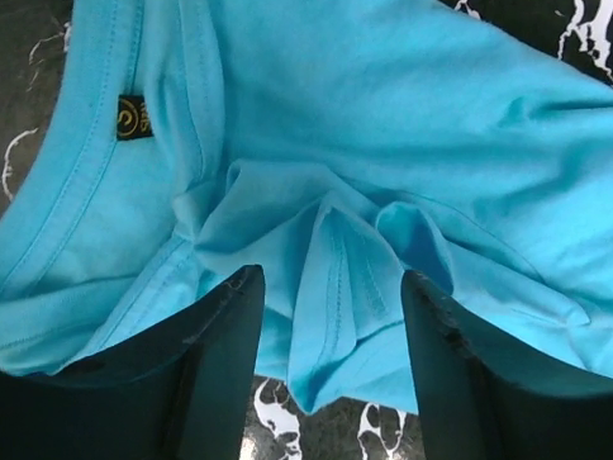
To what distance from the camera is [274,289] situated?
0.558 feet

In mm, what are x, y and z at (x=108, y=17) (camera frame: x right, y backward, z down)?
(-67, -170, -72)

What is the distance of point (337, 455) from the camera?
0.252 metres

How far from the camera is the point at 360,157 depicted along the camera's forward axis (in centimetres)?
18.9

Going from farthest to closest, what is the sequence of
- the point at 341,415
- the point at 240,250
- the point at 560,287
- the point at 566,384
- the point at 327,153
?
the point at 341,415 > the point at 560,287 > the point at 327,153 > the point at 240,250 > the point at 566,384

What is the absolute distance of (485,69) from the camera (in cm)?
18.4

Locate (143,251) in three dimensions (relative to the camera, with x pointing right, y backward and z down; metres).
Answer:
(-0.064, -0.199, 0.008)

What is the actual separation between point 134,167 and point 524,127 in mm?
153

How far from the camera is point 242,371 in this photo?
0.121 meters

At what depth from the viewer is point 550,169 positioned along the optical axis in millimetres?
194

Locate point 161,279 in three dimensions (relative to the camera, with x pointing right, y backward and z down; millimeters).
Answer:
(-53, -186, 18)

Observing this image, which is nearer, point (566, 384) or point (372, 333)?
point (566, 384)

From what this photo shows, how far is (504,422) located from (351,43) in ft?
0.490

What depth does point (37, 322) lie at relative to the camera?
0.192 m

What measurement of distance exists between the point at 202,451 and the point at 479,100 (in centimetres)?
15.9

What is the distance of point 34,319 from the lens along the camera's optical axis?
7.54 inches

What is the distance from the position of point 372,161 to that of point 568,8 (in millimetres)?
103

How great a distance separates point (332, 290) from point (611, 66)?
0.511 ft

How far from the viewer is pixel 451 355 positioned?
0.295 feet

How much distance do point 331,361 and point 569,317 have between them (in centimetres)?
10.3

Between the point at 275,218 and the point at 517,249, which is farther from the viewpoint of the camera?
the point at 517,249

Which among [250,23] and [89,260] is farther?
[89,260]

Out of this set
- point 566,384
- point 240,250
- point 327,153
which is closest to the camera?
point 566,384
